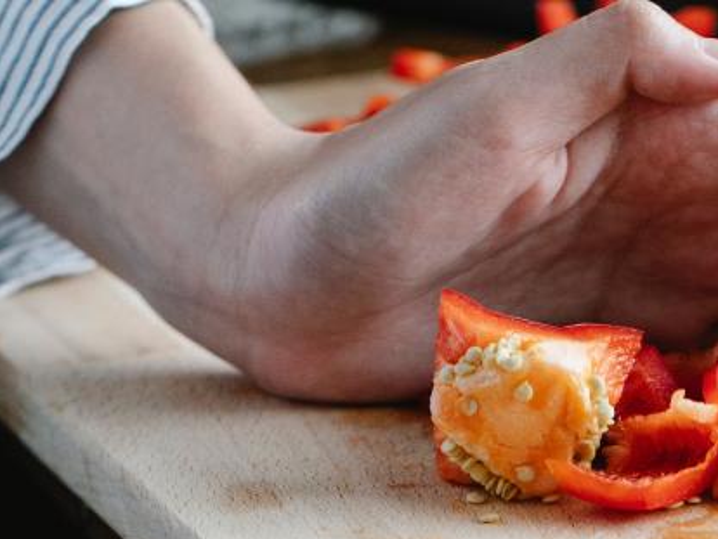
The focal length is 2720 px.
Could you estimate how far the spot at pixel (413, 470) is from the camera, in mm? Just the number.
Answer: 604
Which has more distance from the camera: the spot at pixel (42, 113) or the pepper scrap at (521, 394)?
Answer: spot at pixel (42, 113)
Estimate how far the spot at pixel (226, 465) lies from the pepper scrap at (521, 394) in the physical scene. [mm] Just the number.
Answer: 74
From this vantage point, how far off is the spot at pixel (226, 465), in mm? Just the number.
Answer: 608
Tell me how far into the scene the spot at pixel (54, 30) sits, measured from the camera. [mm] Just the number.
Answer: 683
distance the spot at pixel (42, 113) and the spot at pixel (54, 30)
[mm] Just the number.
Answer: 23
